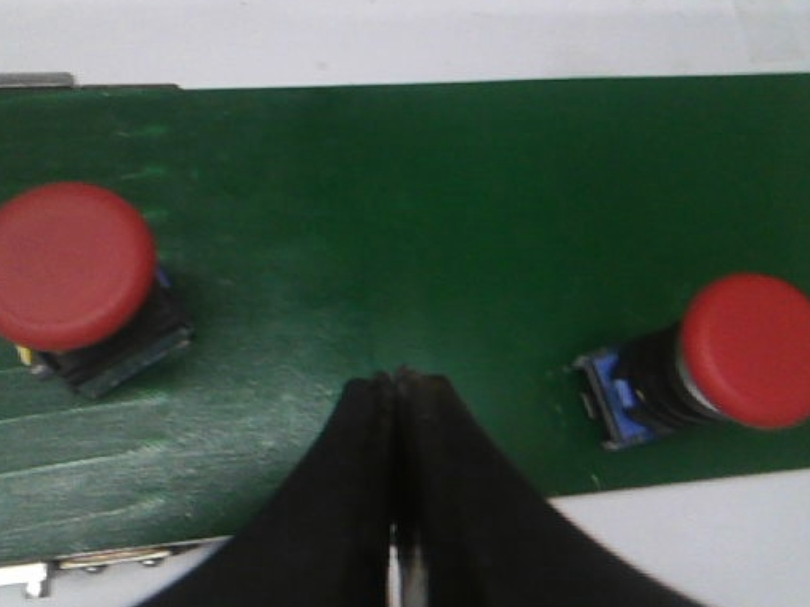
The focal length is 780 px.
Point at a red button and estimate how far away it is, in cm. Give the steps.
Position in the image: (61, 269)
Edge pixels: (62, 182), (62, 350)
Size in the image = 350 - 182 = 168 px
True size: about 3.8 cm
Distance = focal length * true size / size in the image = 780 * 3.8 / 168 = 17.6 cm
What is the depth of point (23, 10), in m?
0.34
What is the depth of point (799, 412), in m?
0.18
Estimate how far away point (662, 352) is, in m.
0.21
